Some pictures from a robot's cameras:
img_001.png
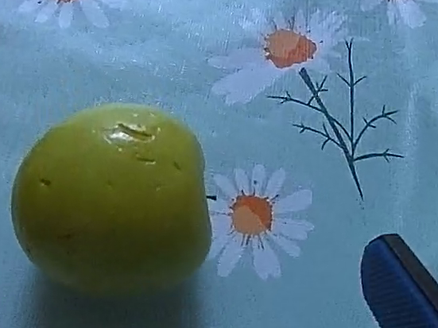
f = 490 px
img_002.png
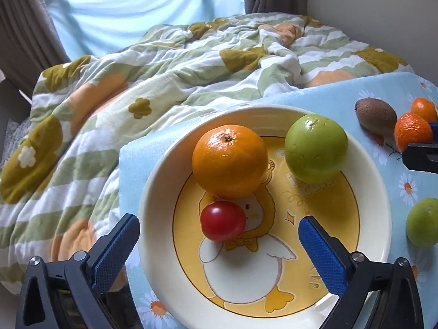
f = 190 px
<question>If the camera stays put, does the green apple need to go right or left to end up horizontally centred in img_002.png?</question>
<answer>Left.</answer>
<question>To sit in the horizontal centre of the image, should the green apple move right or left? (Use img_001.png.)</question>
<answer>Right.</answer>
